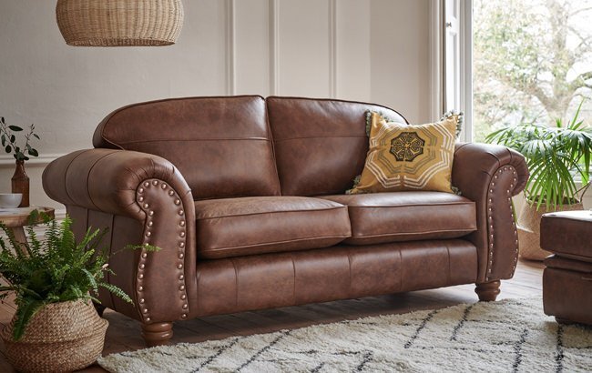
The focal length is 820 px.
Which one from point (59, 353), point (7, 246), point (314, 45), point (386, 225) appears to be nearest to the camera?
point (59, 353)

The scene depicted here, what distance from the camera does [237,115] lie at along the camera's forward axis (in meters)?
3.62

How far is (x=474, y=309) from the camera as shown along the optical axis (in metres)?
3.35

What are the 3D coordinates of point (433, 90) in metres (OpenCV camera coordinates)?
(0.94, -0.66, 5.61)

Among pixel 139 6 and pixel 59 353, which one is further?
pixel 139 6

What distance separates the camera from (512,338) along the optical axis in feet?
9.41

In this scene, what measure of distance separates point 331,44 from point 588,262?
2.84m

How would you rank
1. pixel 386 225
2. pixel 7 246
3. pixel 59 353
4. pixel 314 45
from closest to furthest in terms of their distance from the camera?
pixel 59 353, pixel 386 225, pixel 7 246, pixel 314 45

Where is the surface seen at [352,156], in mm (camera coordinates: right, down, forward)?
(263, -143, 3861)

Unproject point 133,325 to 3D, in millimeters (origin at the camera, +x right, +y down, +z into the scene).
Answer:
(-638, 545, 3223)

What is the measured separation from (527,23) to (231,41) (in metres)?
2.16

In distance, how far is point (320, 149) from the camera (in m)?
3.80

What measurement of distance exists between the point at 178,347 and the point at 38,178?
1.91 meters

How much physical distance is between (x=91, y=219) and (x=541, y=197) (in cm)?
252

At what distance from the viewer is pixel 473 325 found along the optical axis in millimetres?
3084

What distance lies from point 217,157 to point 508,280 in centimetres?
170

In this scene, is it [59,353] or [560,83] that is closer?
[59,353]

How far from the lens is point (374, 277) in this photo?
3289 mm

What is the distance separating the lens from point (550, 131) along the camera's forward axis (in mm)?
4645

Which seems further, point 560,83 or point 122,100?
point 560,83

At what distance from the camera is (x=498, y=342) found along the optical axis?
9.26ft

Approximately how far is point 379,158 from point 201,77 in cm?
150

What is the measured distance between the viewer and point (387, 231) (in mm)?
3287
